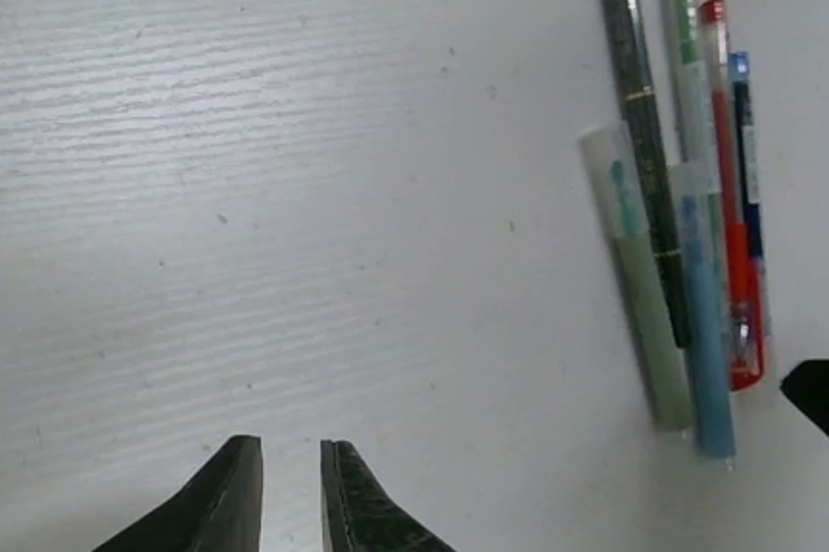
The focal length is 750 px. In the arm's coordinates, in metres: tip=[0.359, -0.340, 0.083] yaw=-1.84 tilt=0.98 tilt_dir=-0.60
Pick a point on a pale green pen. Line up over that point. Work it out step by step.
Pale green pen: pixel (693, 110)
Where the gripper would land: (194, 432)
Gap right in the image ~ 0.185 m
Gap up in the image ~ 0.113 m
Image right, in the arm's axes = (cos(yaw), sin(yaw)) = (cos(-1.84), sin(-1.84)) = (-0.266, -0.964)
Image up, in the arm's axes = (-sin(yaw), cos(yaw)) = (0.964, -0.266)
Move = gap right * image right + gap up * image up = 0.185 * (-0.266, -0.964) + 0.113 * (0.964, -0.266) = (0.060, -0.208) m
Target = tip + move = (0.359, -0.340) + (0.060, -0.208) = (0.419, -0.548) m
Length of the move = sqrt(0.060**2 + (-0.208)**2) = 0.216 m
Lined up before the move (within 0.02 m)? 0.216 >= 0.02, so no
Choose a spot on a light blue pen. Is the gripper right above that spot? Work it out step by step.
Light blue pen: pixel (707, 355)
Where the gripper would land: (194, 432)
Gap right in the image ~ 0.195 m
Gap up in the image ~ 0.023 m
Image right, in the arm's axes = (cos(yaw), sin(yaw)) = (cos(-1.84), sin(-1.84)) = (-0.266, -0.964)
Image up, in the arm's axes = (-sin(yaw), cos(yaw)) = (0.964, -0.266)
Move = gap right * image right + gap up * image up = 0.195 * (-0.266, -0.964) + 0.023 * (0.964, -0.266) = (-0.030, -0.194) m
Target = tip + move = (0.359, -0.340) + (-0.030, -0.194) = (0.329, -0.534) m
Length of the move = sqrt((-0.030)**2 + (-0.194)**2) = 0.196 m
Lined up (within 0.02 m)? 0.196 >= 0.02, so no
